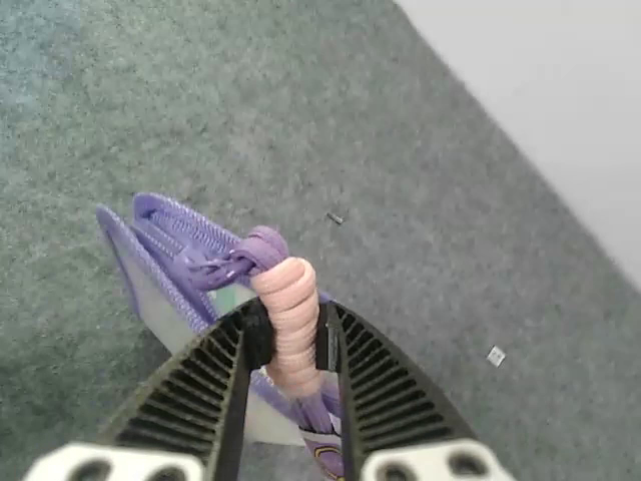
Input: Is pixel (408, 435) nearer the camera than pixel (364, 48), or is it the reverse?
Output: Pixel (408, 435).
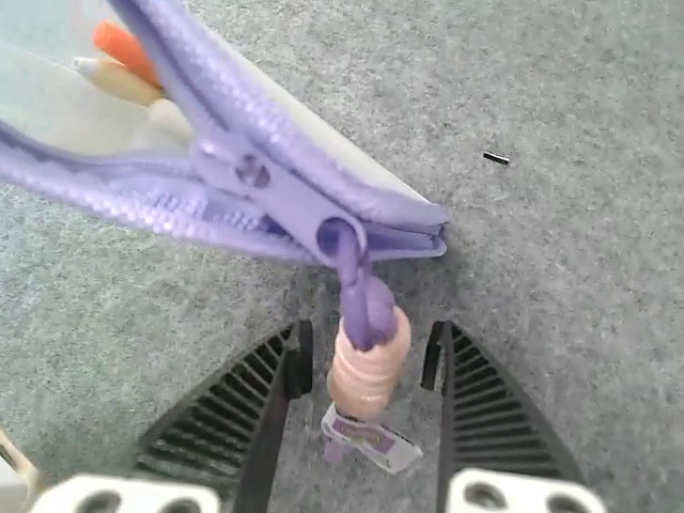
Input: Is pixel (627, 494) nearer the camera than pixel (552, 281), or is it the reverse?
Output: Pixel (627, 494).
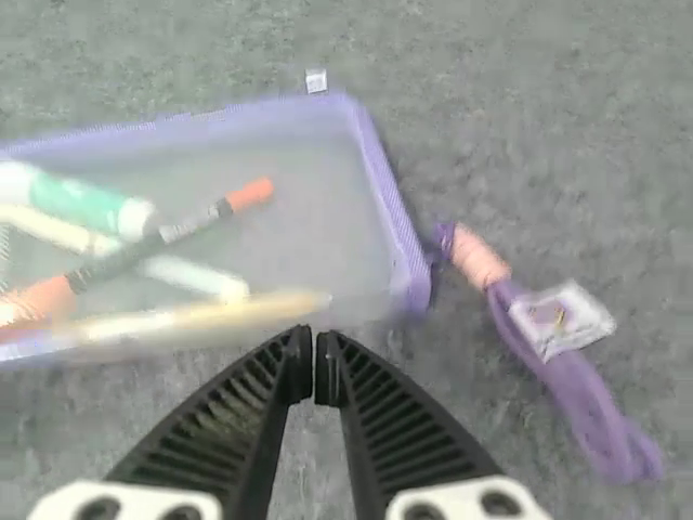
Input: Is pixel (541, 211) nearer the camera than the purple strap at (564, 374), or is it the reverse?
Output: The purple strap at (564, 374).
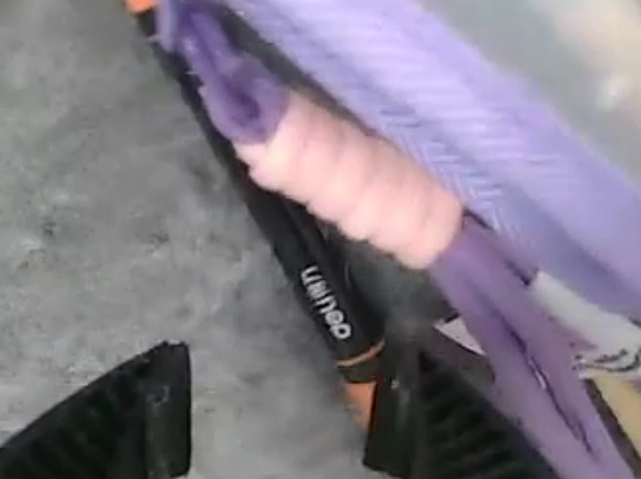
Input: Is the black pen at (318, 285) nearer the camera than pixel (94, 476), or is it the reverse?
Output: Pixel (94, 476).
